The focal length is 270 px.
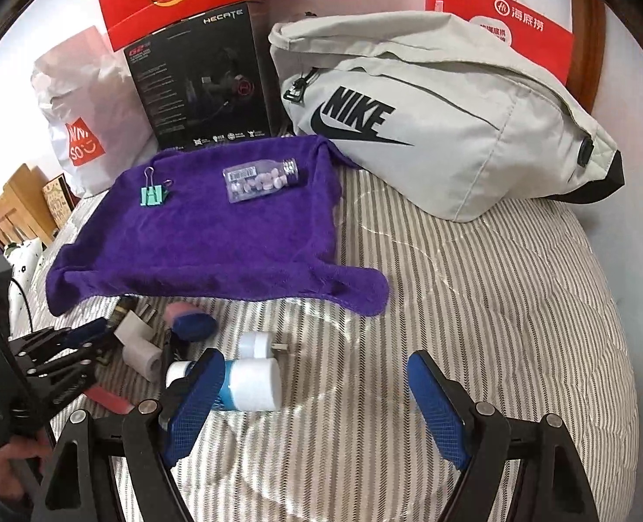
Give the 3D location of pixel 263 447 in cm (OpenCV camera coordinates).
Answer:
(-3.9, 12.4, 14.6)

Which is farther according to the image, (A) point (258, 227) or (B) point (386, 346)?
(A) point (258, 227)

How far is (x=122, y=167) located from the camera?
0.356 metres

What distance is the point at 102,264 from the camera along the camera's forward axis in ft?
0.838

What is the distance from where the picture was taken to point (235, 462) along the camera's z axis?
0.138 meters

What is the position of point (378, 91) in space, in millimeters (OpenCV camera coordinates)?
(57, -171, 226)

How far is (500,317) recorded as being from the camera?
19.1 cm

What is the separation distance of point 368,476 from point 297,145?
338 millimetres

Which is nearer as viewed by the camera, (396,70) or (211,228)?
(396,70)

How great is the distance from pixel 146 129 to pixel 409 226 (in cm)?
44.8

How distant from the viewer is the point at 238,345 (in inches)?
7.56

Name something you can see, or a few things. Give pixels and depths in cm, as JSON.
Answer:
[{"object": "blue-and-white bottle", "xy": [250, 382], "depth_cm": 14.5}]

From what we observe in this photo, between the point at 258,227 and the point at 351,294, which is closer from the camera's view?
the point at 351,294

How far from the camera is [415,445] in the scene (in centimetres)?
14.0

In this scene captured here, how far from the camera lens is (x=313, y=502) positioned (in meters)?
0.120

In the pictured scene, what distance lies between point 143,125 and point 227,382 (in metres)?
0.446

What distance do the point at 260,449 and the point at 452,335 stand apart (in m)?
0.164

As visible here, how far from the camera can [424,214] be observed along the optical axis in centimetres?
26.9
